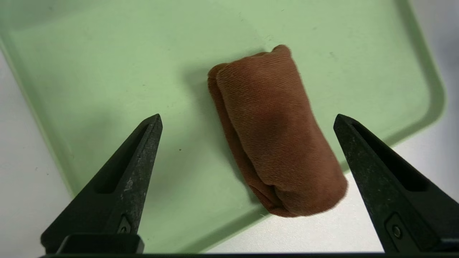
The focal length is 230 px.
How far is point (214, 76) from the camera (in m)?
0.188
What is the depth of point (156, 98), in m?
0.200
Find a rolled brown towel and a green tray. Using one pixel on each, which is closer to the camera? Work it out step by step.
Rolled brown towel: pixel (275, 133), depth ≈ 15.9 cm
Green tray: pixel (107, 71), depth ≈ 19.2 cm
Depths: 15.9 < 19.2
Answer: rolled brown towel
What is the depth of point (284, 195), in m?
0.178
